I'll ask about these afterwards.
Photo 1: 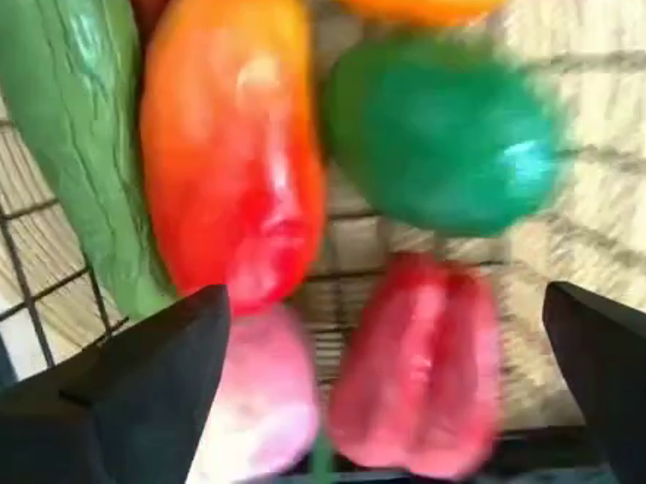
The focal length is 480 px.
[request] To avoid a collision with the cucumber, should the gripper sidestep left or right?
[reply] right
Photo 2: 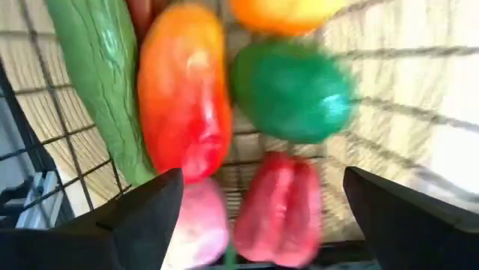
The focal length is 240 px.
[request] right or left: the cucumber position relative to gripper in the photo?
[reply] left
